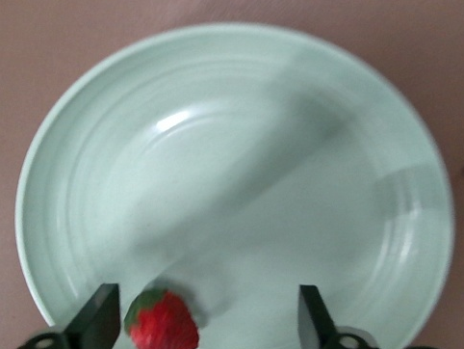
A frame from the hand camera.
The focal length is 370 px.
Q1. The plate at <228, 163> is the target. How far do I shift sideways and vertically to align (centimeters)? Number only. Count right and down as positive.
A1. (0.8, -5.8)

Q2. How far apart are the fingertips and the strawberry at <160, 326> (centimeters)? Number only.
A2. 3.8

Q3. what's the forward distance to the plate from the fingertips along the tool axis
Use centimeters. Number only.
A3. 2.1

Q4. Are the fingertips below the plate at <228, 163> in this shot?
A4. yes

